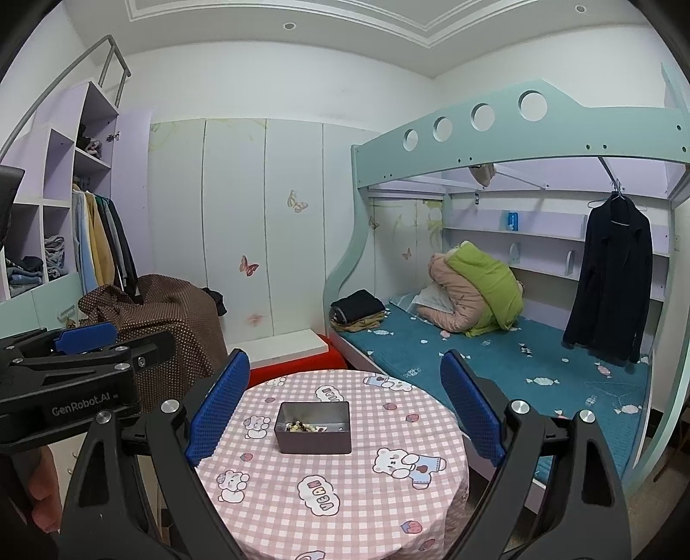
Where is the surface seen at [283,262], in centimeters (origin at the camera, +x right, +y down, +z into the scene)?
(-39.3, -11.4, 169.3)

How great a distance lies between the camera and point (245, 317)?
1632mm

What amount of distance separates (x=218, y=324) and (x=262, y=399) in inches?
28.15

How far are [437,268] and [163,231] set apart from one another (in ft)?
5.755

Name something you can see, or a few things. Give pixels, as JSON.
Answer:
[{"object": "jewelry", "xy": [302, 427]}]

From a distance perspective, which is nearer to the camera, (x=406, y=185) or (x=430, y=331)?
(x=430, y=331)

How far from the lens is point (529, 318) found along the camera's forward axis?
1595mm

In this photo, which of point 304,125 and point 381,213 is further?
point 381,213

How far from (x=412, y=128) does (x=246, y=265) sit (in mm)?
1250

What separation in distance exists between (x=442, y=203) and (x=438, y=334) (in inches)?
48.93

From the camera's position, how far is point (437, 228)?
7.265 ft

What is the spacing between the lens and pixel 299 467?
404 mm

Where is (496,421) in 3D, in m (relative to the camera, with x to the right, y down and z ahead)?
(0.052, 0.048, 0.071)

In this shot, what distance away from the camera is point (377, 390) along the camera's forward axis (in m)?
0.643

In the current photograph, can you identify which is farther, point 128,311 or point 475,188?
point 475,188

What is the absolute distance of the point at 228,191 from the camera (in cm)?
145.4

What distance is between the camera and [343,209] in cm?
180.4

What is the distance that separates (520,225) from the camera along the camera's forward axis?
61.83 inches
